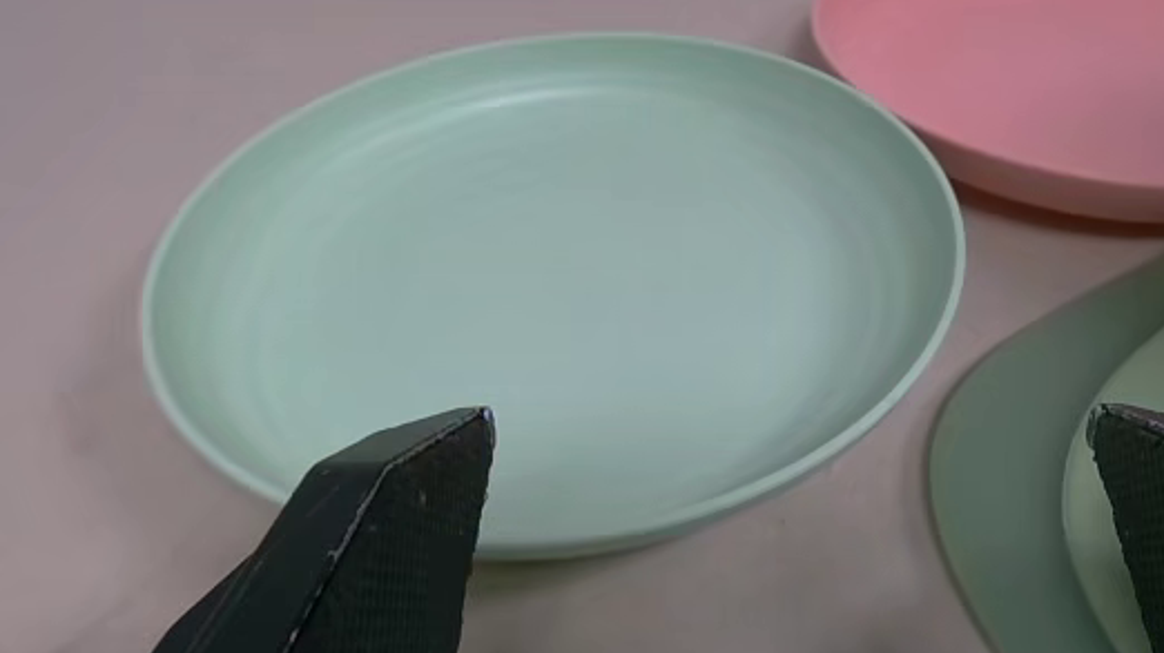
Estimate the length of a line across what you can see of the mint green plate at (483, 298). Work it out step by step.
Real span ≈ 18.2 cm
Opposite edges: (144, 311), (962, 282)
Span in the image = √((962 − 144)² + (311 − 282)²) = 819 px
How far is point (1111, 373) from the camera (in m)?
0.204
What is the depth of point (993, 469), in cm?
18.5
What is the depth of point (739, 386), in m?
0.205
